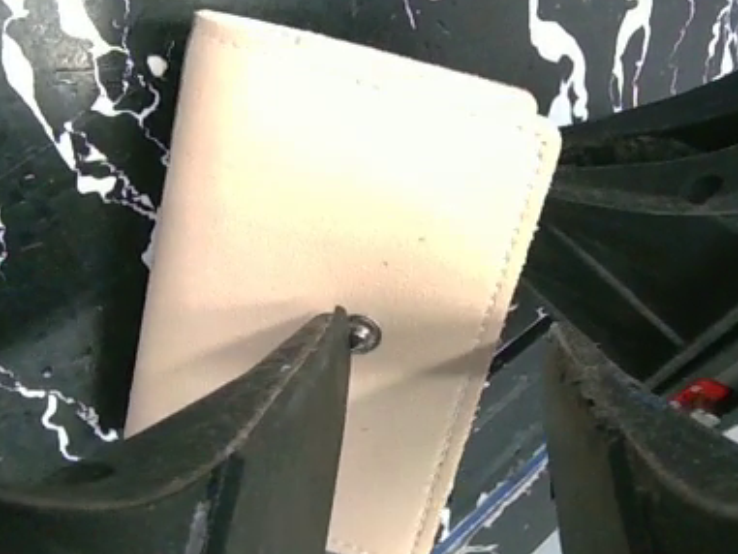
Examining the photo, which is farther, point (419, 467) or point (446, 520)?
point (446, 520)

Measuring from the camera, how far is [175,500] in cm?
6.6

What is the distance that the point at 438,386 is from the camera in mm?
155

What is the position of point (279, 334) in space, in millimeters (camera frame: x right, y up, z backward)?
(-18, -11, -157)

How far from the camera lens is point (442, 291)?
0.146 m

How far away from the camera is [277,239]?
0.149m

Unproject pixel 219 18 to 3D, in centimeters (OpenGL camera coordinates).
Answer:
(-2.7, 4.8, -14.1)

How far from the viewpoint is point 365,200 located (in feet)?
0.468

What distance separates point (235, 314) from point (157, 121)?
47 mm

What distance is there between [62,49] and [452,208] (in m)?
0.083

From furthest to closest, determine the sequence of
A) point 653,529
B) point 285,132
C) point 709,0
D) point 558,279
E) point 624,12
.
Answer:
point 709,0, point 624,12, point 558,279, point 285,132, point 653,529

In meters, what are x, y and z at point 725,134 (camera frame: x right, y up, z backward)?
(0.082, 0.033, -0.166)

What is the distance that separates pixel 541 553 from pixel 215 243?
0.277m

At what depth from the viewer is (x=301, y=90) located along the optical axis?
0.453 feet

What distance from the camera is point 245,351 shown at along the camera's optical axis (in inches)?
6.29

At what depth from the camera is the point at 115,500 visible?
0.211 ft

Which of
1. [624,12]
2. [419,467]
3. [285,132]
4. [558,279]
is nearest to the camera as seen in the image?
[285,132]

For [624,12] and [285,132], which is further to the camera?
[624,12]

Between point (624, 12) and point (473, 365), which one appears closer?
point (473, 365)

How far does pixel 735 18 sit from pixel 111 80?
25.9cm

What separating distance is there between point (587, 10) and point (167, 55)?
0.144 m

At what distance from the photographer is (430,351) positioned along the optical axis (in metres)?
0.152

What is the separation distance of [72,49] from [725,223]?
0.454 feet
